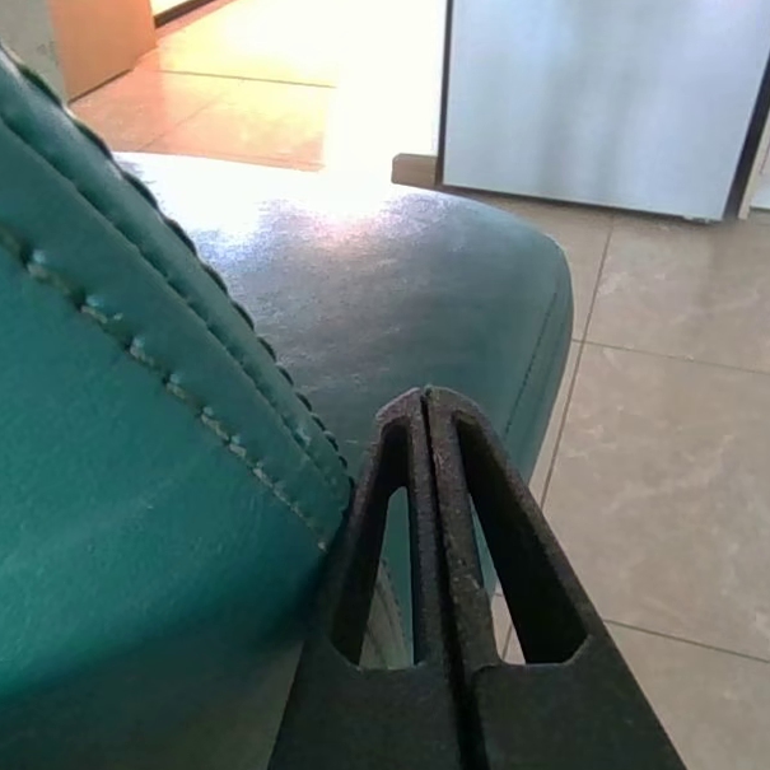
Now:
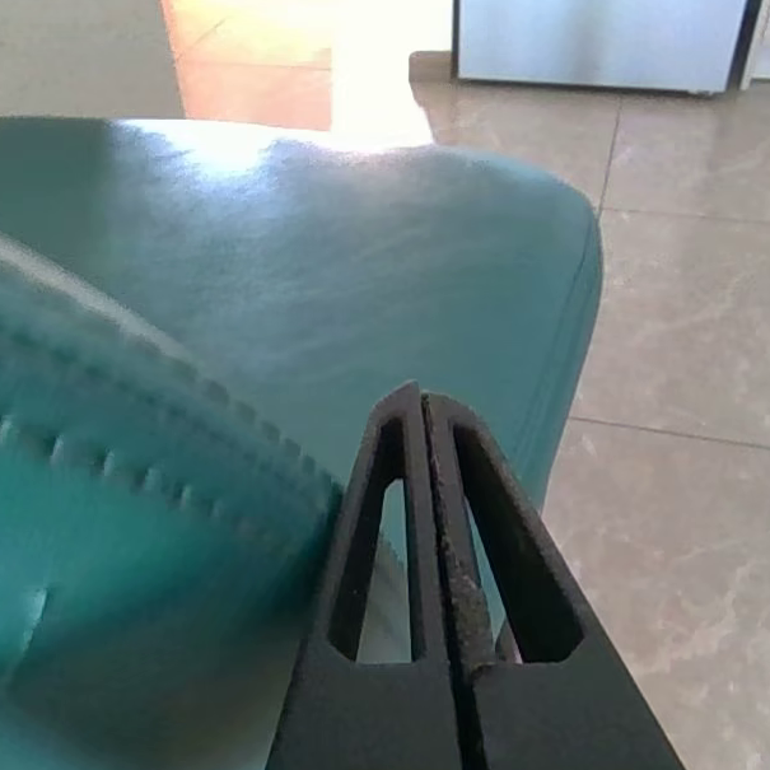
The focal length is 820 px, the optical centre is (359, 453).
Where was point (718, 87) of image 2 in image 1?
[715, 214]
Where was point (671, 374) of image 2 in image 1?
[649, 553]
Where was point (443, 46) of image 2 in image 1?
[429, 150]
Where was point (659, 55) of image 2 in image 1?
[654, 178]
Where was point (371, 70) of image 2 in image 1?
[353, 168]
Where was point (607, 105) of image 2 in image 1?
[597, 224]
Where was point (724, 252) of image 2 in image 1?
[715, 404]
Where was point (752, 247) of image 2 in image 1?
[746, 400]
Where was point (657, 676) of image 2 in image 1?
out of view
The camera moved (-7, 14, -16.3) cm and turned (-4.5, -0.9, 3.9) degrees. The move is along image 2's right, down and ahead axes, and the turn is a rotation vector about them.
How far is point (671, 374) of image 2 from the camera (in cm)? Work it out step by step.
In image 1: (649, 553)
Lens distortion: small
Corrected for the turn = (649, 553) rotated by (4.5, 0.9, -3.9) degrees = (666, 468)
Parallax in y = 468 - 374 = 94 px
Pixels from centre = 468 - 453 = 15 px
Depth = (focal length · move down - pixels from centre · move ahead) / parallax = (820 · 14 - 15 · (-16.3)) / 94 = (11480 - (-244.5)) / 94 = 11724.5 / 94 = 124.7 cm
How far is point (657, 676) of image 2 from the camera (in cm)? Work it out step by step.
In image 1: out of view, so can't triangulate
Estimated depth ≈ 88.7 cm
